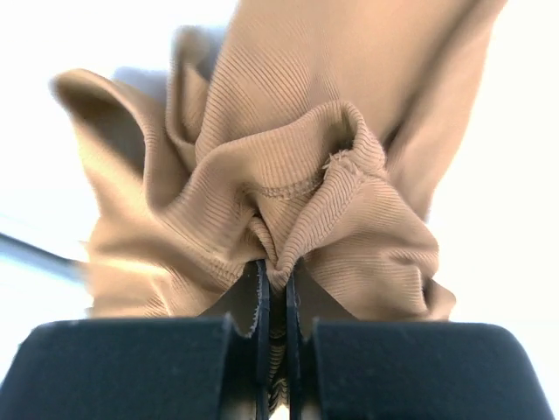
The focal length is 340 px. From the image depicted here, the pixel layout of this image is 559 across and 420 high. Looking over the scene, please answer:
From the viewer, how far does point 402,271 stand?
0.15 meters

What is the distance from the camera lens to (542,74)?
17.3 centimetres

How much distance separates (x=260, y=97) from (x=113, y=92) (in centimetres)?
5.9

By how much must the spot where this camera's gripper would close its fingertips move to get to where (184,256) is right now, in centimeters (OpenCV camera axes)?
(-4.1, -0.1, 0.0)

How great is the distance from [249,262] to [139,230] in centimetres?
6.3

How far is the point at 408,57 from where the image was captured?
0.15 meters

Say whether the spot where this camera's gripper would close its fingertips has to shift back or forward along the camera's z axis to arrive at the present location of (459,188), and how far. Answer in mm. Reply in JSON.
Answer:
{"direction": "forward", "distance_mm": 48}

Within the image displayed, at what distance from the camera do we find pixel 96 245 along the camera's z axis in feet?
0.55

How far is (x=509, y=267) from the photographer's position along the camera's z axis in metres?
0.22

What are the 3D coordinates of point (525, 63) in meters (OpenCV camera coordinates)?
(0.122, -0.076, 0.171)

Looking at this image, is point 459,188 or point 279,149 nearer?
point 279,149

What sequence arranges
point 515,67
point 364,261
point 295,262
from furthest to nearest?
1. point 515,67
2. point 364,261
3. point 295,262

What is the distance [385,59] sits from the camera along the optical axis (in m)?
0.15

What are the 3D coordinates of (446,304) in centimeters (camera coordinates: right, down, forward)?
(8.9, 4.9, 18.4)

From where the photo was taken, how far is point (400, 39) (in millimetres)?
145

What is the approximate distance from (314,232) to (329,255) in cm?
2.5

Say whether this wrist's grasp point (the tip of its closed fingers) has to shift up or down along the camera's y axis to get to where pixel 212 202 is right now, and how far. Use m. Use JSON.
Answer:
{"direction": "up", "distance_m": 0.024}

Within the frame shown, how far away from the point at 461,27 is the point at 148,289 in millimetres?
185

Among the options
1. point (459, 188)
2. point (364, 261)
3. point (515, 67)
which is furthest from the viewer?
point (459, 188)

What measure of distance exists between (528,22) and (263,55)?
136mm

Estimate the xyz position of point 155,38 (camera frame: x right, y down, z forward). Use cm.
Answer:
(-6.1, -8.4, 16.2)

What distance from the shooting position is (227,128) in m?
0.13

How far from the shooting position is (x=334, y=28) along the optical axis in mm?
136

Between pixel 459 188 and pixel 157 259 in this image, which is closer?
pixel 157 259

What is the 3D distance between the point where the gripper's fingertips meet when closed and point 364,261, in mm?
38

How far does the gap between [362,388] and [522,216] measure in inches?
8.73
